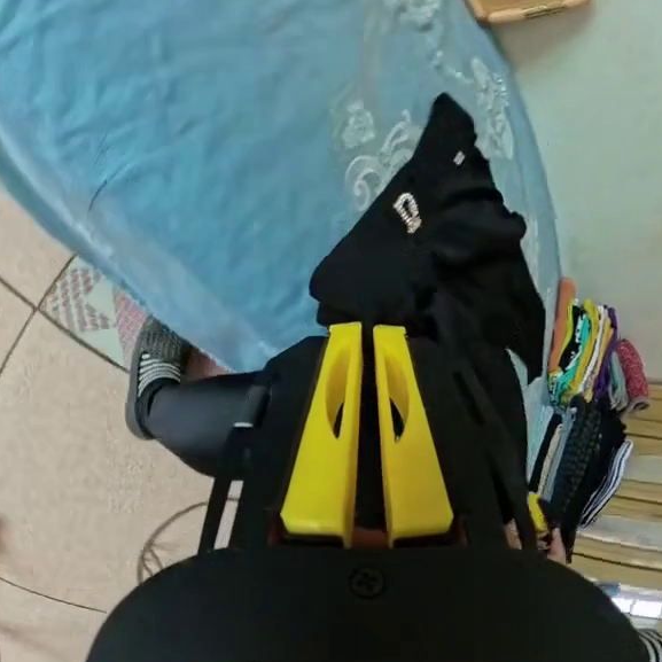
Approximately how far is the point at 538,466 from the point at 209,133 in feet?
3.759

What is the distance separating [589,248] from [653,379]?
1145 mm

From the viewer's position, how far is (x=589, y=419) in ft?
2.652

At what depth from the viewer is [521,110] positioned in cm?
68.1

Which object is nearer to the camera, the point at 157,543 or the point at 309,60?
the point at 309,60

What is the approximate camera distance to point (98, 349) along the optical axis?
55.6 cm

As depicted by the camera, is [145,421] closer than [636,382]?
Yes

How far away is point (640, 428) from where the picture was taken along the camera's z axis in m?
1.216

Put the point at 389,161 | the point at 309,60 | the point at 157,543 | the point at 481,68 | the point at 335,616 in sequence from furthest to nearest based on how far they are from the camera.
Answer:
the point at 157,543
the point at 481,68
the point at 389,161
the point at 309,60
the point at 335,616

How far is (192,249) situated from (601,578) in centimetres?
213.5

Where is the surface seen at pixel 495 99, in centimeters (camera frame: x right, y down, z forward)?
(34.5, -51.5, 54.2)

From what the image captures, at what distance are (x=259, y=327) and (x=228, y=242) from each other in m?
0.066

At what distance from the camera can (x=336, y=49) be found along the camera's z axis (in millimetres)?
238

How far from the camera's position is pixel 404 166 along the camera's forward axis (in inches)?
12.44

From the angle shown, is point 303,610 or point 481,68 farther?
point 481,68

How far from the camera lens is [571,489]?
73.4 cm

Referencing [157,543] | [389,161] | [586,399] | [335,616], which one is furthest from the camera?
[586,399]

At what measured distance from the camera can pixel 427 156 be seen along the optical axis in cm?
33.3

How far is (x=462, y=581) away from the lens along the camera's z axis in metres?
0.043

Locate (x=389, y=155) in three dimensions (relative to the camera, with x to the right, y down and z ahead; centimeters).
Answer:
(5.6, -18.0, 30.0)

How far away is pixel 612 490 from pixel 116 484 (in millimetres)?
1336

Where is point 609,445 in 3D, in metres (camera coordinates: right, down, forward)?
(0.875, 0.365, 0.738)

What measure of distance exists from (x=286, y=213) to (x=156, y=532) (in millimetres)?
803
